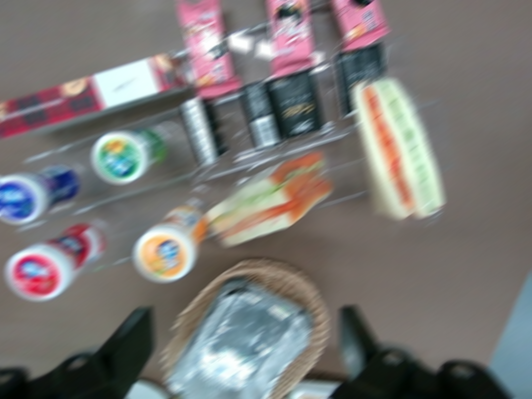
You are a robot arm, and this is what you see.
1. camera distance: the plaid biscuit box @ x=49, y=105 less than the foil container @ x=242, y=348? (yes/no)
yes
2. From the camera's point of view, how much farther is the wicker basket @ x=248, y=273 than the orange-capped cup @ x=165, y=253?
Around 8.1 inches, I think.
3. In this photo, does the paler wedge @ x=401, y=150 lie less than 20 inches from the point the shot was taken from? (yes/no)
yes
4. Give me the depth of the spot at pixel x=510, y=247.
Approximately 21.6 inches.
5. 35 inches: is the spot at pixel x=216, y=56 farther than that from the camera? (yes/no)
no
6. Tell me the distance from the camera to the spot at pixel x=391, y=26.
I'd estimate 18.1 inches.
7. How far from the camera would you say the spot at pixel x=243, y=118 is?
The camera is 17.1 inches from the spot at pixel x=243, y=118.
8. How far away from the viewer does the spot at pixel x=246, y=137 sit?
Looks like 17.5 inches.
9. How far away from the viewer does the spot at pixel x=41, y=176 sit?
14.9 inches.
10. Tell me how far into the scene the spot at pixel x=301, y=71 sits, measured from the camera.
14.4 inches, roughly.
